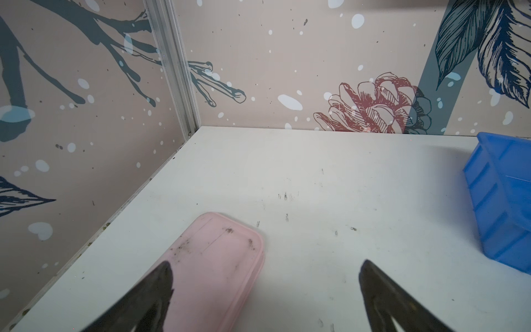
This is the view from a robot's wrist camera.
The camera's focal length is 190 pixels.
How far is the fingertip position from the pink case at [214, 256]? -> Approximately 0.102 m.
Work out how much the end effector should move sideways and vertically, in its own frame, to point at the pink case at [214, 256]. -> Left: 0.048 m, down: 0.068 m.
